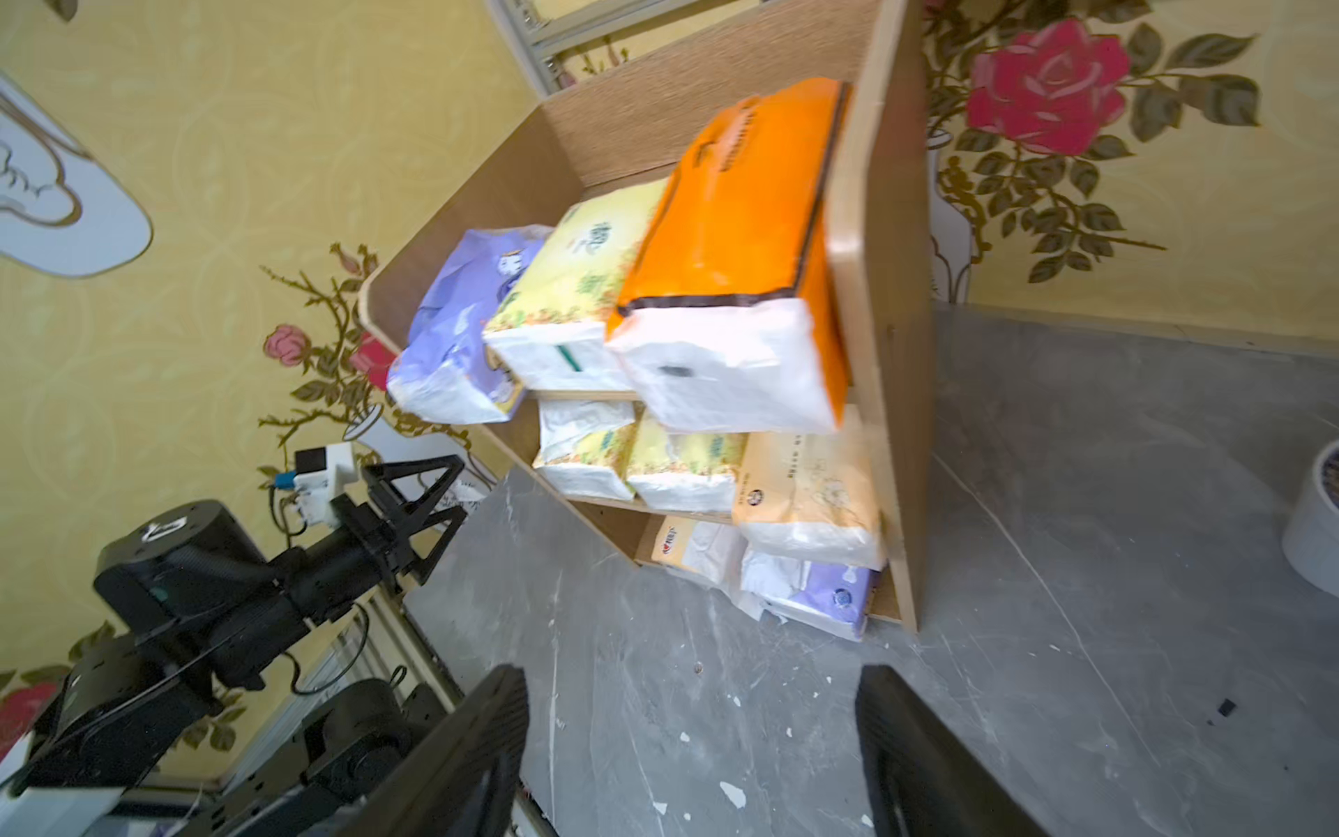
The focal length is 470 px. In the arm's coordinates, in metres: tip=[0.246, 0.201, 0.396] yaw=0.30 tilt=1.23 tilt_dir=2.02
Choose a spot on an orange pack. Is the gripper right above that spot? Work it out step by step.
Orange pack: pixel (732, 248)
Where the gripper would land: (871, 832)
Gap right in the picture ≈ 0.021 m (measured parallel to the ground, though from here the point appears left of the landing spot)
Gap up in the picture ≈ 0.130 m
Picture right, in the arm's axes = (cos(yaw), sin(yaw)) = (cos(0.30), sin(0.30)) = (0.955, 0.296)
Picture up, in the arm's axes = (-sin(yaw), cos(yaw)) = (-0.296, 0.955)
Move = gap right × picture right + gap up × picture up = 0.021 × (0.955, 0.296) + 0.130 × (-0.296, 0.955) = (-0.018, 0.130) m
New position = tip + move = (0.246, 0.201) + (-0.018, 0.130) = (0.228, 0.331) m
Length of the move = √((-0.018)² + 0.130²) = 0.131 m
Lined up (within 0.02 m)? 0.131 ≥ 0.02, so no
